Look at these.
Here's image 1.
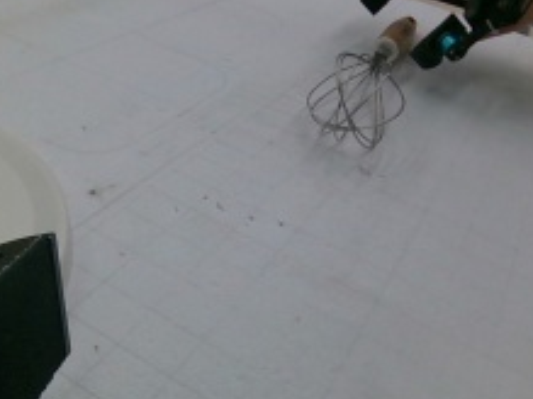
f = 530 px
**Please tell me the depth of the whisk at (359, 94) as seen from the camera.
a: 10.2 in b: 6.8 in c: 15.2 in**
c: 15.2 in

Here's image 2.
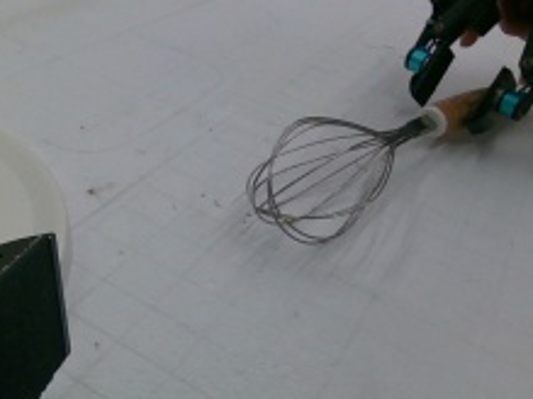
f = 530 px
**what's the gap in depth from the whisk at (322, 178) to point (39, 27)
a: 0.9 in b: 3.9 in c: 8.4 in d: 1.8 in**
b: 3.9 in

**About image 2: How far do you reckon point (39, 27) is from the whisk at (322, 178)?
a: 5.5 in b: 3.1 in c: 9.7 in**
c: 9.7 in

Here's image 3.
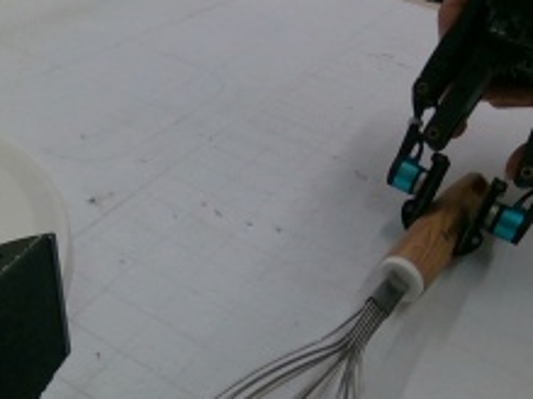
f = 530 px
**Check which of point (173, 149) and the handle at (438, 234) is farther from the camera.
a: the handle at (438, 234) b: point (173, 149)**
b: point (173, 149)

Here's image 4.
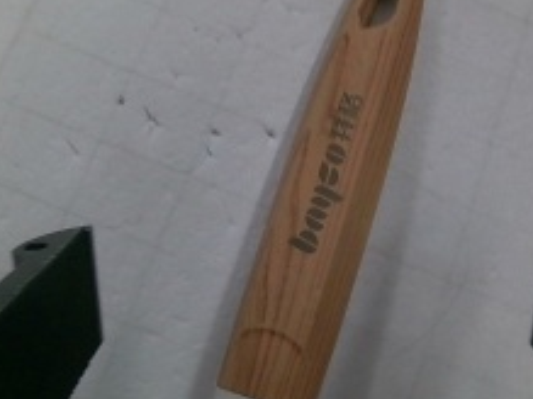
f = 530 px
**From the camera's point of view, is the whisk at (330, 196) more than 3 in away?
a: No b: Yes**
b: Yes

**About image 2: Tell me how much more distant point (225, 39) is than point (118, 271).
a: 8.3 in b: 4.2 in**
a: 8.3 in

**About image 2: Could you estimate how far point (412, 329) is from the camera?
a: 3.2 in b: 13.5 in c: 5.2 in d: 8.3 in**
d: 8.3 in

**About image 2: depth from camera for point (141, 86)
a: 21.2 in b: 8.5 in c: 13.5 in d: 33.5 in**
c: 13.5 in

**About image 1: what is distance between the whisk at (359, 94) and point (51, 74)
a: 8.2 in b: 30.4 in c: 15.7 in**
a: 8.2 in

